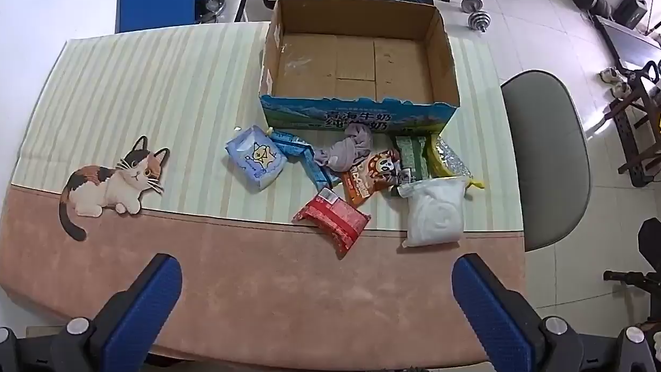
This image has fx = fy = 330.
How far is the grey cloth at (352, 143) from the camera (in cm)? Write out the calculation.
Real size: about 10.6 cm
Endpoints: (322, 165), (370, 131)
Size in the image = sqrt((370 - 322)^2 + (165 - 131)^2) = 59 px
Distance from the camera = focal length * real size / size in the image = 330 * 10.6 / 59 = 59.3 cm
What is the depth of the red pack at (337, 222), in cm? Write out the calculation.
Real size: about 10.2 cm
Endpoints: (308, 202), (358, 237)
Size in the image = sqrt((358 - 308)^2 + (237 - 202)^2) = 61 px
Distance from the camera = focal length * real size / size in the image = 330 * 10.2 / 61 = 55.2 cm
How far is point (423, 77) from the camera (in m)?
0.67
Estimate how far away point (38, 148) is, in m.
0.62
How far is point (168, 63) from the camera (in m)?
0.69
